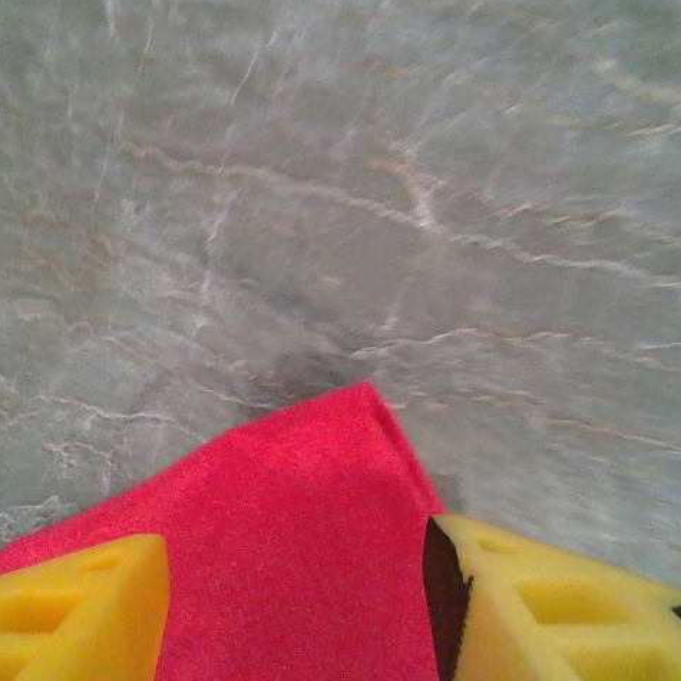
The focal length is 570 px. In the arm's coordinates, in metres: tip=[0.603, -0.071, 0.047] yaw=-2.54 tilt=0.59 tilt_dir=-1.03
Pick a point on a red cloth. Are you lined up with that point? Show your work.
Red cloth: pixel (291, 519)
Where the gripper would land: (291, 522)
Error right in the picture ~ 0.000 m
Error up in the picture ~ 0.000 m
Picture right, in the arm's axes = (cos(yaw), sin(yaw)) = (cos(-2.54), sin(-2.54)) = (-0.824, -0.566)
Picture up, in the arm's axes = (-sin(yaw), cos(yaw)) = (0.566, -0.824)
Move = error right * picture right + error up * picture up = 0.000 * (-0.824, -0.566) + 0.000 * (0.566, -0.824) = (0.000, 0.000) m
Goal = tip + move = (0.603, -0.071) + (0.000, 0.000) = (0.603, -0.071) m
Length of the move = sqrt(0.000**2 + 0.000**2) = 0.000 m
Lined up (within 0.02 m)? 0.000 < 0.02, so yes
